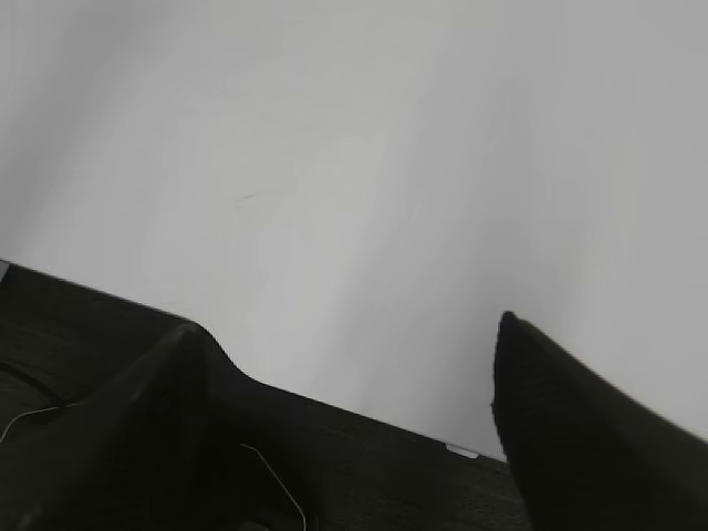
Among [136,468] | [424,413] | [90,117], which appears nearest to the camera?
[136,468]

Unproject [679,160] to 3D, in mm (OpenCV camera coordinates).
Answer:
(240, -63, 406)

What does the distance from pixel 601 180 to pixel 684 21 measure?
16.8cm

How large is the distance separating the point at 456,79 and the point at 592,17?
0.421ft

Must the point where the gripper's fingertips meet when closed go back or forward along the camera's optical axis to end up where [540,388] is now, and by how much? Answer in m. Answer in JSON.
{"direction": "back", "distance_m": 0.025}

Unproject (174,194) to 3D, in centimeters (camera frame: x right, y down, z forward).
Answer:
(-13.3, -3.7, 39.6)

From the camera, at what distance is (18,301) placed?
3.196 feet

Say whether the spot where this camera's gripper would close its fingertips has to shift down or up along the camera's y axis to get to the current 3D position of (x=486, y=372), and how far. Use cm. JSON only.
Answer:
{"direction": "down", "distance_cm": 5.8}

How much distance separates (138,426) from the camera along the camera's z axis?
0.277 ft

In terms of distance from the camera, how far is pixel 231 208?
39.3cm

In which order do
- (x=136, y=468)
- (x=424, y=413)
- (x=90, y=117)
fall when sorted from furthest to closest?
(x=90, y=117)
(x=424, y=413)
(x=136, y=468)

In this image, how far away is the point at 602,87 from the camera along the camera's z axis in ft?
1.398

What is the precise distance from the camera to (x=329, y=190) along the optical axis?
0.398 metres

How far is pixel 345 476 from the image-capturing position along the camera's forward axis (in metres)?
0.828

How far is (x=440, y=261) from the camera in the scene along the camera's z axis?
0.381m

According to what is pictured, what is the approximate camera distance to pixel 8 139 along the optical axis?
41.0 centimetres

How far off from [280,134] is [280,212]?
0.211ft

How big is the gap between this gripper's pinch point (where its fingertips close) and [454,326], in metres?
0.256

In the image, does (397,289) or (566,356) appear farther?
(397,289)

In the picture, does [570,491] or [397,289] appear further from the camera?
[397,289]

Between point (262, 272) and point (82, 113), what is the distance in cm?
19.1

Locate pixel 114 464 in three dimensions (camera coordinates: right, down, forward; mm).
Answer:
(-33, 30, 76)

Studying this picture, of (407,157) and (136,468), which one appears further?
(407,157)

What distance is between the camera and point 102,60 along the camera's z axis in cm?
43.3

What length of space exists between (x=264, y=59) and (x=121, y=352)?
2.265 feet

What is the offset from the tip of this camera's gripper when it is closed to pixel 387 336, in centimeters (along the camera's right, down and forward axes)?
(2.2, 3.6, 24.3)

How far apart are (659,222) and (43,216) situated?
43.9 centimetres
